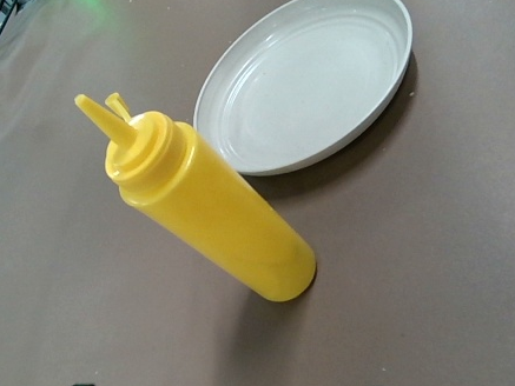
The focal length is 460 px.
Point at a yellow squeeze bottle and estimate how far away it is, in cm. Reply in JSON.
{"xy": [169, 173], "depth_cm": 20.4}
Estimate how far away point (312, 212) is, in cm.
32.8
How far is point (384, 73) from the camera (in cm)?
34.8
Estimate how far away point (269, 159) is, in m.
0.368
